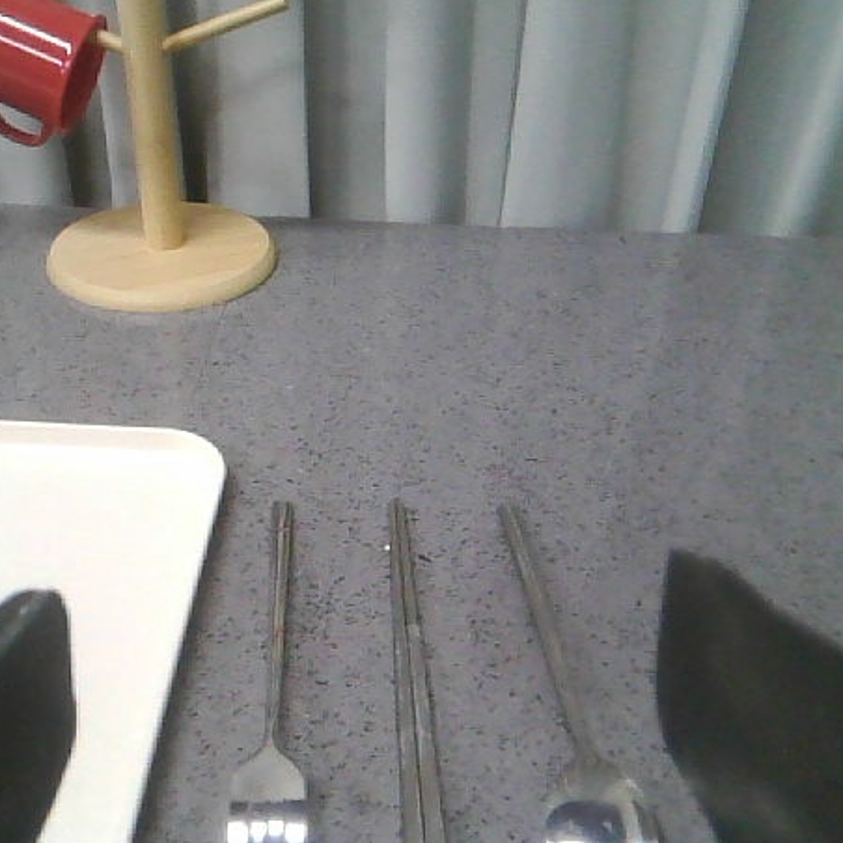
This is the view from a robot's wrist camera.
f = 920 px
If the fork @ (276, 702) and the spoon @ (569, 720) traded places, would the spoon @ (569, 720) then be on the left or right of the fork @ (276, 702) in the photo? Left.
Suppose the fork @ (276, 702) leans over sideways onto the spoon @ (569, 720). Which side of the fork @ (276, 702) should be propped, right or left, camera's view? Right.
